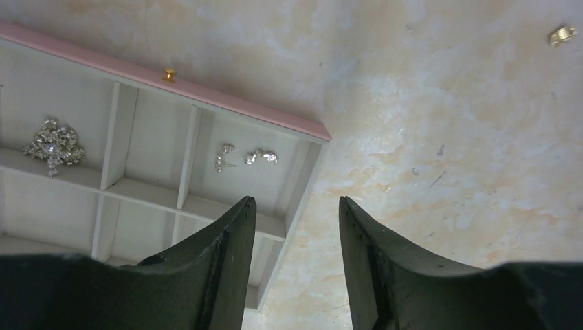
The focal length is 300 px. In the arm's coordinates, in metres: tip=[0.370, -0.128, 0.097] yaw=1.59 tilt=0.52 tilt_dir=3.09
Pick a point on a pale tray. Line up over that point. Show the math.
Pale tray: pixel (303, 180)
Spot straight below the gripper: (292, 153)
Offset right in the image ≈ 0.009 m
Offset up in the image ≈ -0.017 m
Image right, in the arm's axes = (cos(yaw), sin(yaw)) = (cos(1.59), sin(1.59)) = (-0.019, 1.000)
Image up, in the arm's axes = (-sin(yaw), cos(yaw)) = (-1.000, -0.019)
Move = offset right * image right + offset up * image up = 0.009 * (-0.019, 1.000) + (-0.017) * (-1.000, -0.019) = (0.017, 0.009) m
New position = tip + move = (0.370, -0.128) + (0.017, 0.009) = (0.387, -0.119) m
Distance to move = sqrt(0.017^2 + 0.009^2) = 0.019 m
Lined up before moving (within 0.02 m)? 0.019 < 0.02, so yes
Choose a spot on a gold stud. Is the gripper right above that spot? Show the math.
Gold stud: pixel (168, 73)
Spot straight below the gripper: (292, 153)
Offset right in the image ≈ -0.078 m
Offset up in the image ≈ 0.060 m
Image right, in the arm's axes = (cos(yaw), sin(yaw)) = (cos(1.59), sin(1.59)) = (-0.019, 1.000)
Image up, in the arm's axes = (-sin(yaw), cos(yaw)) = (-1.000, -0.019)
Move = offset right * image right + offset up * image up = -0.078 * (-0.019, 1.000) + 0.060 * (-1.000, -0.019) = (-0.059, -0.079) m
New position = tip + move = (0.370, -0.128) + (-0.059, -0.079) = (0.311, -0.207) m
Distance to move = sqrt((-0.059)^2 + (-0.079)^2) = 0.099 m
Lined up (within 0.02 m)? 0.099 >= 0.02, so no
